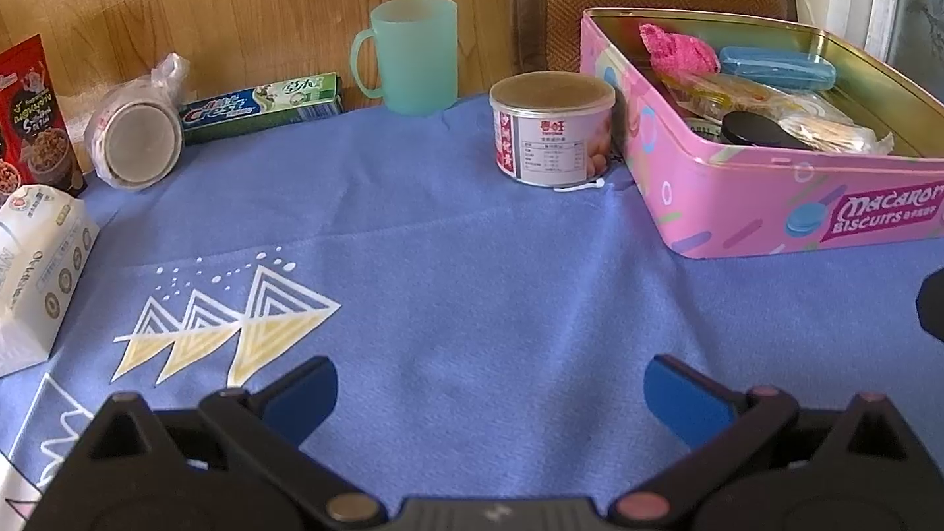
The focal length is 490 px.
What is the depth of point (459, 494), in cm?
16.0
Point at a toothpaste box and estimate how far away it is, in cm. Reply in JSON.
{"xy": [262, 107], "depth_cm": 42.7}
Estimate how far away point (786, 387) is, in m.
0.185
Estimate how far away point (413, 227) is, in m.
0.286
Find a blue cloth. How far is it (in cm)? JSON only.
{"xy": [458, 268], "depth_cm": 25.6}
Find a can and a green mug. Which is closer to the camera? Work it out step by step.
Can: at (552, 128), depth ≈ 28.9 cm
Green mug: at (410, 55), depth ≈ 39.9 cm
Comparison: 28.9 < 39.9
Answer: can
